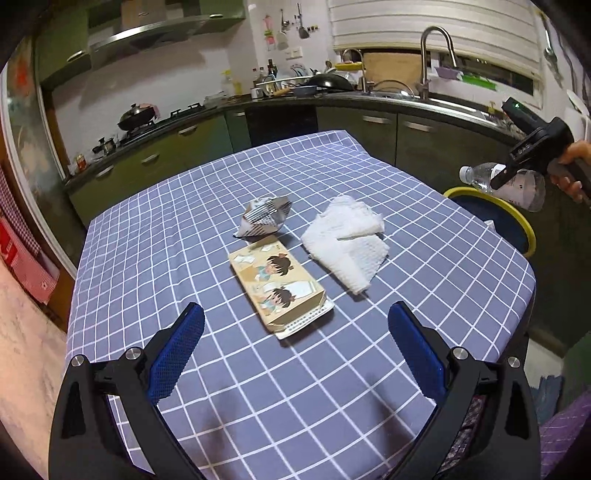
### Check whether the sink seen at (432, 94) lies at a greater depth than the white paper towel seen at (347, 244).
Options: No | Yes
Yes

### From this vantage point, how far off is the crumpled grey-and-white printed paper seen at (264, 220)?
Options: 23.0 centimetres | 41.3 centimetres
23.0 centimetres

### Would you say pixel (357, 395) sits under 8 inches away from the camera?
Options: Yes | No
Yes

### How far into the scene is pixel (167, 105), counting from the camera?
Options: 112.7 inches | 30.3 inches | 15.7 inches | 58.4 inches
58.4 inches

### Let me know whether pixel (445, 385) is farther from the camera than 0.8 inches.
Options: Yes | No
Yes

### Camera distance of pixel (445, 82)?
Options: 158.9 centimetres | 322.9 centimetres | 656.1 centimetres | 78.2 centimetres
78.2 centimetres

